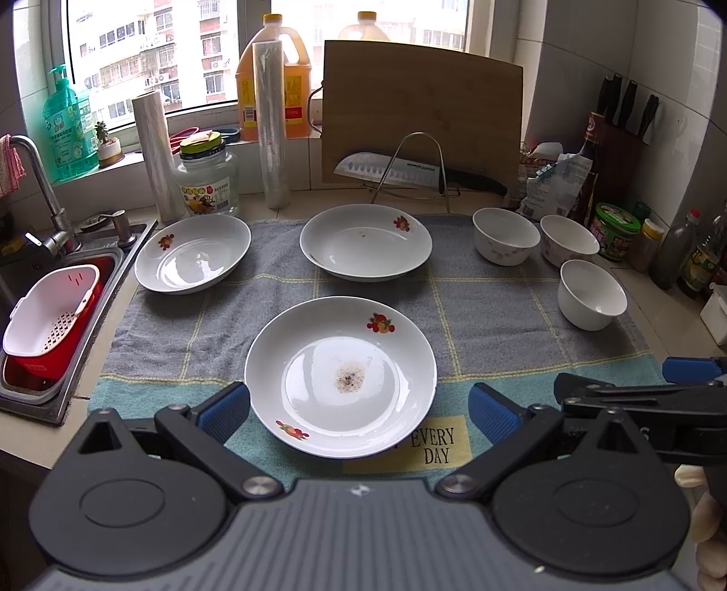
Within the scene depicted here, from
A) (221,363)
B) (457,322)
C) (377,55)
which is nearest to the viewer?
(221,363)

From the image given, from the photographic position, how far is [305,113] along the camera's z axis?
0.54 metres

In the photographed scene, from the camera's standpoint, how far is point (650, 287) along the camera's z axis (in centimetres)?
47.1

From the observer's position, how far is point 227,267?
1.462ft

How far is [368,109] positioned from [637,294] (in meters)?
0.57

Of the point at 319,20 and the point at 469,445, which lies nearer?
the point at 469,445

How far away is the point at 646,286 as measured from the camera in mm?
472

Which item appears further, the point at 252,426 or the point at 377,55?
the point at 377,55

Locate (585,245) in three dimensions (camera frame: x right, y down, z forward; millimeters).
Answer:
(386, -102, 478)

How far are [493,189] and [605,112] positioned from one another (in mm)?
340

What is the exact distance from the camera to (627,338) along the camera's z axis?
380 millimetres

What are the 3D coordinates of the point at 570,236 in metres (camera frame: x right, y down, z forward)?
(0.366, -0.120, 0.498)

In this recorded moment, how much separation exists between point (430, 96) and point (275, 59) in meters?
0.26

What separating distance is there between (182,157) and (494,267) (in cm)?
52.7

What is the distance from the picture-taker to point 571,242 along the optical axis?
0.50m

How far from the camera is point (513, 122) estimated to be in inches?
19.60

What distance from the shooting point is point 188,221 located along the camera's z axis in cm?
49.1

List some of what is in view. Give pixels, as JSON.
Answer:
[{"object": "window", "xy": [191, 59]}]
